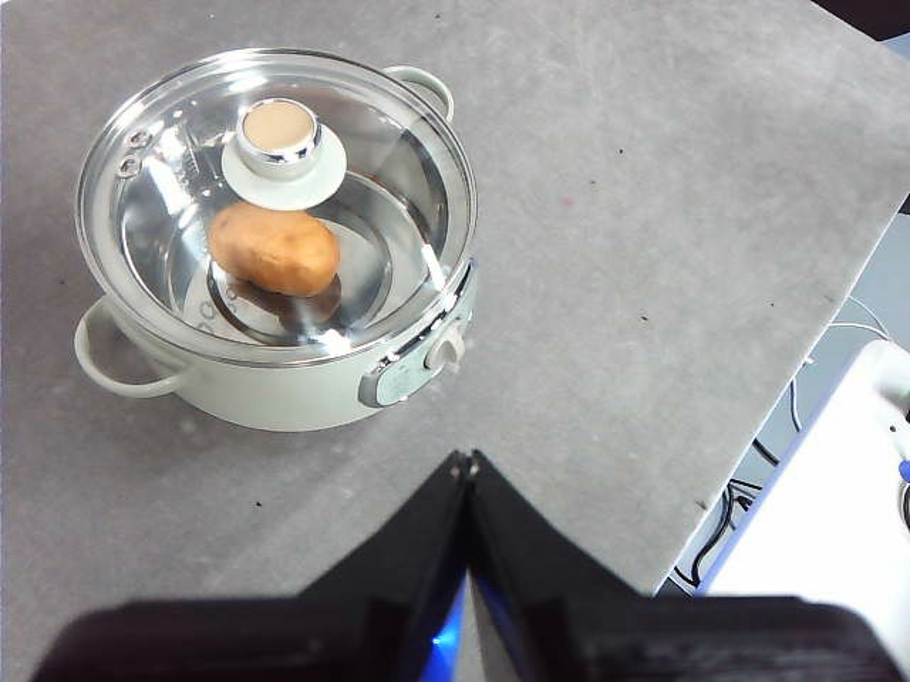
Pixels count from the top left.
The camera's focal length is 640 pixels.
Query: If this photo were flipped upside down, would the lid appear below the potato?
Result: yes
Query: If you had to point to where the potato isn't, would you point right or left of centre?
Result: right
